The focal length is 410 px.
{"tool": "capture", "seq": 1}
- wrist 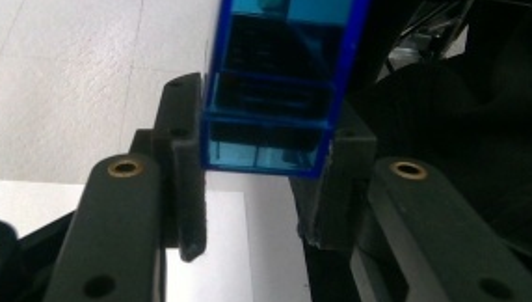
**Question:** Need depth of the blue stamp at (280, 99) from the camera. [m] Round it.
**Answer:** 0.09 m.

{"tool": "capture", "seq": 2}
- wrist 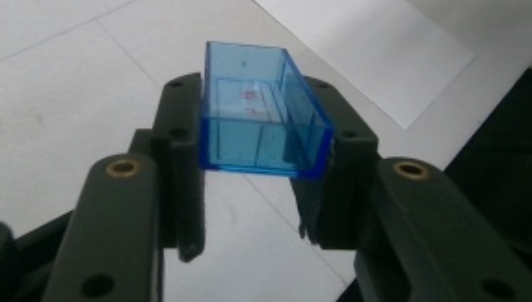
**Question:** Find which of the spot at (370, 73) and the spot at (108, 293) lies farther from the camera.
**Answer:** The spot at (370, 73).

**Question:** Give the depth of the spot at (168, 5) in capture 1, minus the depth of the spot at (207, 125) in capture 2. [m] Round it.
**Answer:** 0.25 m.

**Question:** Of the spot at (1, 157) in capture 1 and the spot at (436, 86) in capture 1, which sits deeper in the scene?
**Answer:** The spot at (436, 86) in capture 1.

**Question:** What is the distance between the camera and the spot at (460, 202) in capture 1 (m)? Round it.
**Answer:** 0.08 m.

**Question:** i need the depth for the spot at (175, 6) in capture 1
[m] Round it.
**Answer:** 0.34 m.

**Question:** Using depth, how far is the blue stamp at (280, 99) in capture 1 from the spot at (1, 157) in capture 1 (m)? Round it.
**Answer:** 0.20 m.

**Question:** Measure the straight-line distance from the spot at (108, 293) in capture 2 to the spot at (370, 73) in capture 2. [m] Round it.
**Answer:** 0.25 m.

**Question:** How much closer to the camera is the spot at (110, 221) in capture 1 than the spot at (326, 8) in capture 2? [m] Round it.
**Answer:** 0.23 m.

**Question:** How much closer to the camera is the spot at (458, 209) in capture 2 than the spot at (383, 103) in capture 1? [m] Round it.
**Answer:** 0.27 m.

